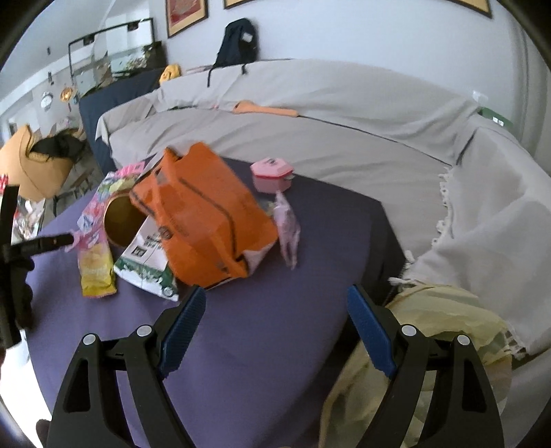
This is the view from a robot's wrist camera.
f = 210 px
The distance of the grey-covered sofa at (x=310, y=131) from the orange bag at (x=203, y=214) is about 61 centimeters.
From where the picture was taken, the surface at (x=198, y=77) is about 112 centimeters away.
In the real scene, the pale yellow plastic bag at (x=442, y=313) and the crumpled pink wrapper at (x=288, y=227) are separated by 19 centimeters, point to point.
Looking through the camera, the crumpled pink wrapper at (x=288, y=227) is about 24 centimeters away.
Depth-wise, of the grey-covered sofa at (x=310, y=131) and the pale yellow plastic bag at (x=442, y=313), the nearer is the pale yellow plastic bag.
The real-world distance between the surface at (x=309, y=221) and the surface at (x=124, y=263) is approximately 23 centimeters.
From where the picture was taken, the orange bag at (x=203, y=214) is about 16 centimeters away.
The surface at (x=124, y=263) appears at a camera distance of 18 centimeters.
